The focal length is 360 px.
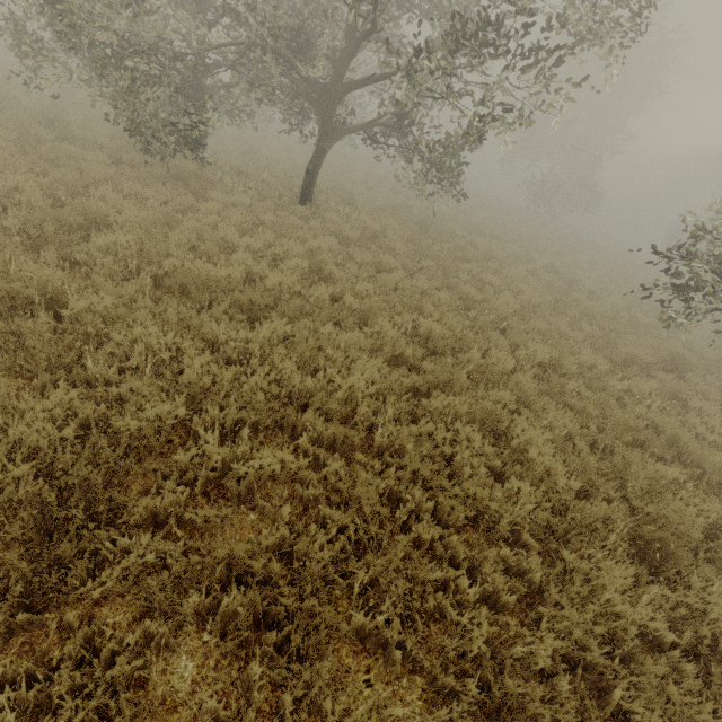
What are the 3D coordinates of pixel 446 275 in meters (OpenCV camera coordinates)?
(2.52, -2.52, 10.66)

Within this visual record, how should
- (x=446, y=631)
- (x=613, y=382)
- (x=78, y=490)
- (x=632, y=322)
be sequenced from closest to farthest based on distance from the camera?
1. (x=78, y=490)
2. (x=446, y=631)
3. (x=613, y=382)
4. (x=632, y=322)

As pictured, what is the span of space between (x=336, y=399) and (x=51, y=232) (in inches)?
201

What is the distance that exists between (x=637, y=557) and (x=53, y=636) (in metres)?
5.52

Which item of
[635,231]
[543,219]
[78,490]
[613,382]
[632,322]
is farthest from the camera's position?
[635,231]

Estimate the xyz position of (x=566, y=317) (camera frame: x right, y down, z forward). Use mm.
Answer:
(6104, -1288, 10703)

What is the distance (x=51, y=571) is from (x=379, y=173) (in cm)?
2768

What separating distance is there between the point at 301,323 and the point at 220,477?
2.88m

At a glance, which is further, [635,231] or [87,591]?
[635,231]

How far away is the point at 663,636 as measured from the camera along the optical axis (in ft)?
11.1

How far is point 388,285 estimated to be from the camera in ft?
26.5

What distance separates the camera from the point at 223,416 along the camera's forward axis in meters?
3.95

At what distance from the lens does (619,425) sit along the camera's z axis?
5.93m

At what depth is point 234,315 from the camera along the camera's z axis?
566 cm

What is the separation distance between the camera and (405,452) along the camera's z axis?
170 inches

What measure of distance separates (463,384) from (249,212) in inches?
298

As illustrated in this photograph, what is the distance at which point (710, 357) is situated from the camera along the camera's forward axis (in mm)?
11422

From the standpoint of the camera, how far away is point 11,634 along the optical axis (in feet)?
7.42

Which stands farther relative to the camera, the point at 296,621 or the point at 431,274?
the point at 431,274

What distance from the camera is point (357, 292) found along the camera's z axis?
24.5ft

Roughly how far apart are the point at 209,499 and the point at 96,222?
6124 mm

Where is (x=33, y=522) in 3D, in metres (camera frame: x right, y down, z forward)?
(-2.25, 1.11, 2.48)

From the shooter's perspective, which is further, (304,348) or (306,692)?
(304,348)
